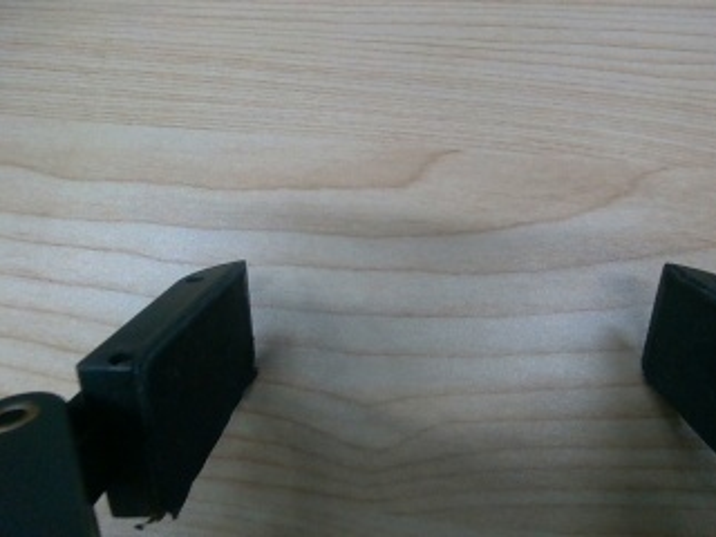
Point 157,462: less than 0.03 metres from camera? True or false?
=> False.
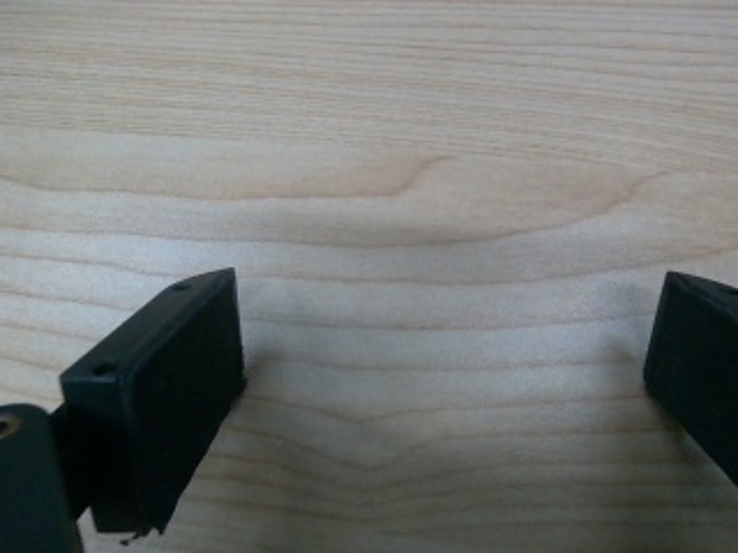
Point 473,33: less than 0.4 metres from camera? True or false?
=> True.
